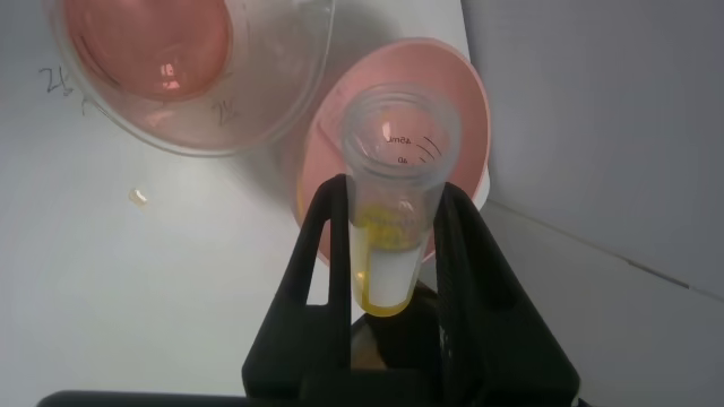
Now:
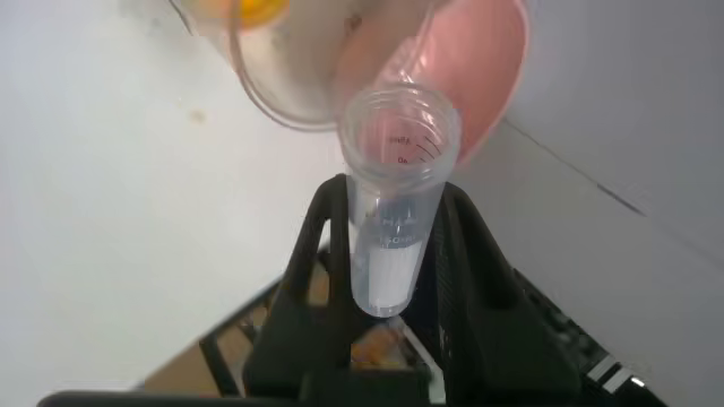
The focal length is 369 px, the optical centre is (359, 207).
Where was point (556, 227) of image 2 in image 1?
[595, 323]
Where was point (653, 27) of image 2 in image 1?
[616, 72]
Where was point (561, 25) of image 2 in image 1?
[528, 94]
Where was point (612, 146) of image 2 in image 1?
[625, 209]
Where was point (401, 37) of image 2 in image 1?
[329, 87]
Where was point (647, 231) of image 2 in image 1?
[710, 309]
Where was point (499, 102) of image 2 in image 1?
[475, 168]
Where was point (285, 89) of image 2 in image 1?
[238, 171]
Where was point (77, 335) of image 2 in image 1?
out of view
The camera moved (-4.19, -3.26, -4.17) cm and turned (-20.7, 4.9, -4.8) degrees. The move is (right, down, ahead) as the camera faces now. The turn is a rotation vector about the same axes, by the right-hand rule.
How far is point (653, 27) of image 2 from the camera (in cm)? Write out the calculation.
Same point in image 1: (616, 72)
Lens distortion: small
Without the rotation = (616, 72) rotated by (20.7, -4.9, 4.8) degrees = (637, -68)
Shift in y = -68 - 27 = -95 px
Pixels from centre = -68 - 207 = -275 px
Depth = (focal length * move down - pixels from centre * move ahead) / shift = (369 * (-3.26) - (-275) * (-4.17)) / (-95) = (-1202.94 - 1146.75) / (-95) = -2349.69 / (-95) = 24.7 cm
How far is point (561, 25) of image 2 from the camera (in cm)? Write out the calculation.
Same point in image 1: (528, 94)
Lens distortion: small
Without the rotation = (528, 94) rotated by (20.7, -4.9, 4.8) degrees = (535, -52)
Shift in y = -52 - 25 = -77 px
Pixels from centre = -52 - 207 = -259 px
Depth = (focal length * move down - pixels from centre * move ahead) / shift = (369 * (-3.26) - (-259) * (-4.17)) / (-77) = (-1202.94 - 1080.03) / (-77) = -2282.97 / (-77) = 29.6 cm
